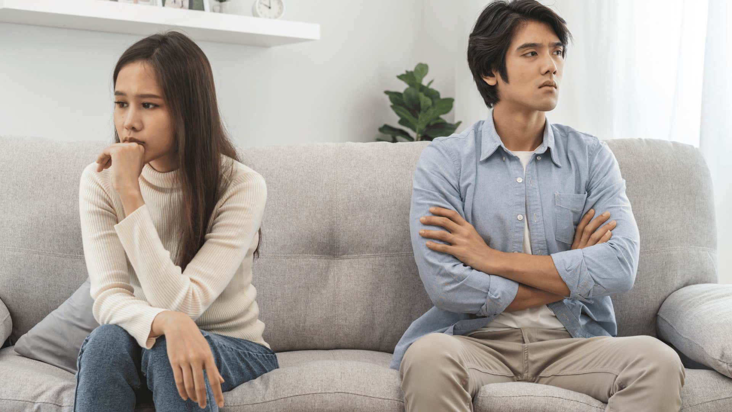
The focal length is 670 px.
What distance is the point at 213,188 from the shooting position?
5.01ft

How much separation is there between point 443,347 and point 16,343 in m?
1.13

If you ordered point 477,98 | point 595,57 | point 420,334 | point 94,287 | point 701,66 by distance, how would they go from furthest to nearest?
point 477,98 → point 595,57 → point 701,66 → point 420,334 → point 94,287

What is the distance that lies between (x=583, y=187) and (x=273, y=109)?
2177 millimetres

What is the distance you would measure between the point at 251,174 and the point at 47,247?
70 centimetres

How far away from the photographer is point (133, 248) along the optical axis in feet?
4.52

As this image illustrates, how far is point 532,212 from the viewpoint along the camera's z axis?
5.75 ft

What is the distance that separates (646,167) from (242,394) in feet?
4.52

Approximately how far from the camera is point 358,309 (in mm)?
1938

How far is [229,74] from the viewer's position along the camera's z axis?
3.47 m

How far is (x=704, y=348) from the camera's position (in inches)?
64.5

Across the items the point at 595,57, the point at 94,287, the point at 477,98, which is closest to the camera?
the point at 94,287

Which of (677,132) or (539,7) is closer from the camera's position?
(539,7)

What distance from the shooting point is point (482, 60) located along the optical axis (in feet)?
6.34

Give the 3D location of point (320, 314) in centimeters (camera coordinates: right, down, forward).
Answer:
(-13, 31, 193)

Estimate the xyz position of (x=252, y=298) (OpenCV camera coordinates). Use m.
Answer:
(-0.27, 0.22, 1.58)

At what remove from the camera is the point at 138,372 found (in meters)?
1.32

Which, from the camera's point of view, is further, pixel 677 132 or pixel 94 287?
pixel 677 132

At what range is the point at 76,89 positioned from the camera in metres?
3.07

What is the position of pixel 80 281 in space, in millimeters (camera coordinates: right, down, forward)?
(-792, 209, 1863)

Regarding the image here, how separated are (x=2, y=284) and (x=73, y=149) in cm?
43

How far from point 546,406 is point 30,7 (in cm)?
245

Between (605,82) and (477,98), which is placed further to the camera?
(477,98)
